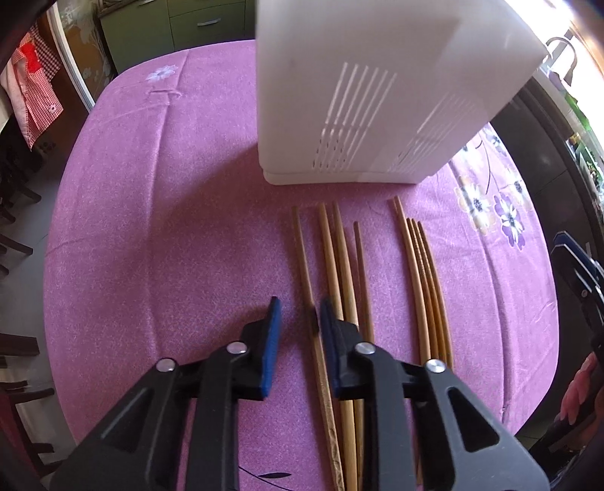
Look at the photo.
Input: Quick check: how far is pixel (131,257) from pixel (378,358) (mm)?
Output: 153 mm
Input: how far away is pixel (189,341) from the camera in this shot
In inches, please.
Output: 4.6 in
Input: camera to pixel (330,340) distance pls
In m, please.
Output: 0.088 m
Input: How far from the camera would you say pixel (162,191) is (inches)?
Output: 5.6 in
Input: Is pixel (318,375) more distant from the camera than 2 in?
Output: yes
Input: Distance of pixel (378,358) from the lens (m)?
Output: 0.071 m
